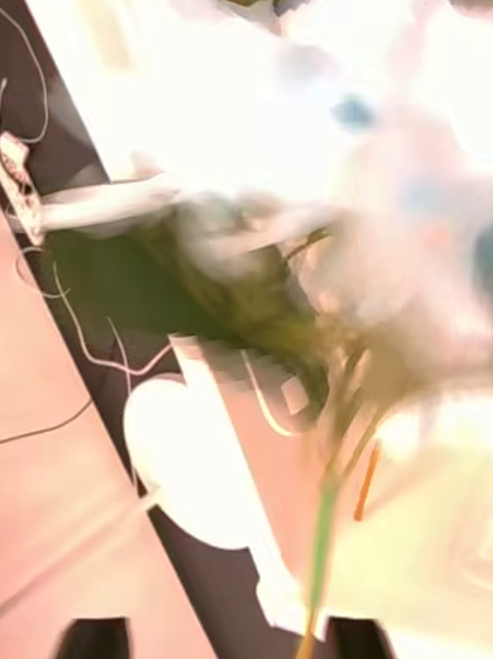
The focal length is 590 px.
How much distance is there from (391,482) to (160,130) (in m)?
0.18

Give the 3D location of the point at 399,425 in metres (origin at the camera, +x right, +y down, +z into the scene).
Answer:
(0.073, 0.046, 0.285)

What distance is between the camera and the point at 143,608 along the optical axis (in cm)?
178.6

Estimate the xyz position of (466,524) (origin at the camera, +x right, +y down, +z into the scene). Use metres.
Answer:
(0.086, 0.077, 0.231)

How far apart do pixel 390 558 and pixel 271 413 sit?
0.07 m

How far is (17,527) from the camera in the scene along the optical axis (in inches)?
61.54

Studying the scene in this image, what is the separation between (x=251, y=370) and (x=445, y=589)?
0.10 meters

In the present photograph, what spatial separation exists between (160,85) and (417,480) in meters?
0.20

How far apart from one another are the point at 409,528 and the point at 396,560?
0.02 metres

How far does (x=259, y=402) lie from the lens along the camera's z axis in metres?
0.23

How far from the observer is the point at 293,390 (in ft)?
0.82

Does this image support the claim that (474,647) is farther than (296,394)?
No

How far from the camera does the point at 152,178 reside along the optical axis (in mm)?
213

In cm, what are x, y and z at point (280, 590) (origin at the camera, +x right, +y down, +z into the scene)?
(1.4, 10.6, 23.6)

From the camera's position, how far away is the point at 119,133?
0.21m

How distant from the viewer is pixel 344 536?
24.9cm

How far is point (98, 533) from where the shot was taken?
1.73 meters

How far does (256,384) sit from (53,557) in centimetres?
160.5

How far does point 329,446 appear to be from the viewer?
0.26 meters
